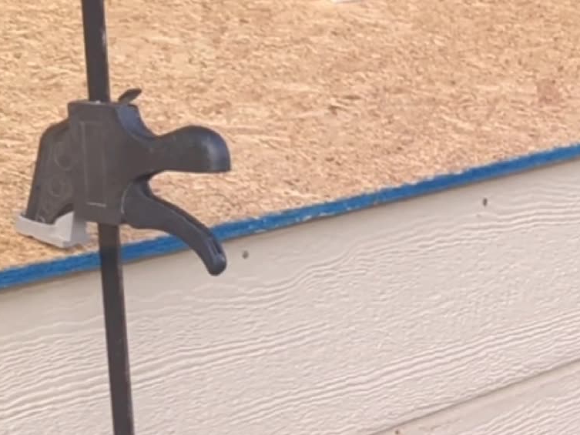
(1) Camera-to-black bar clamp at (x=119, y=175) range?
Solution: 5.0 ft
